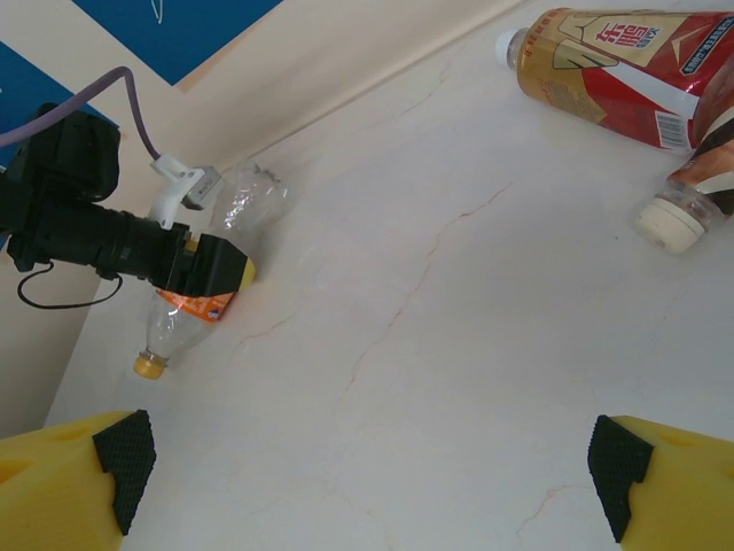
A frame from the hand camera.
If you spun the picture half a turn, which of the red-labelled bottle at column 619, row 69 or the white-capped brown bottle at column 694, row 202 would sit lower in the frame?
the red-labelled bottle
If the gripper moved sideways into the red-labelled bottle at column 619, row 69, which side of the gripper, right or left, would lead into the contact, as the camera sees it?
right
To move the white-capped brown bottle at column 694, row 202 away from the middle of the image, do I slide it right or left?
right
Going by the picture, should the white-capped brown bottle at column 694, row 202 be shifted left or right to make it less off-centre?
left
